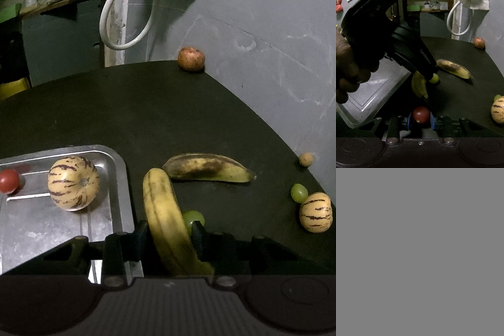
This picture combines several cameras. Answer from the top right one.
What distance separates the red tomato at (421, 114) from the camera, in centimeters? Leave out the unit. 12.8
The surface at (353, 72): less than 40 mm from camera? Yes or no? no
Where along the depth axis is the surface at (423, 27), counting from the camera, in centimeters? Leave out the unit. 102.5
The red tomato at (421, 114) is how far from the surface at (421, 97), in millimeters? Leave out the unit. 58
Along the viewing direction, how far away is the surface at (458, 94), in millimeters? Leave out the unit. 204
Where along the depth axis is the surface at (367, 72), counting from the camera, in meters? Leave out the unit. 0.112
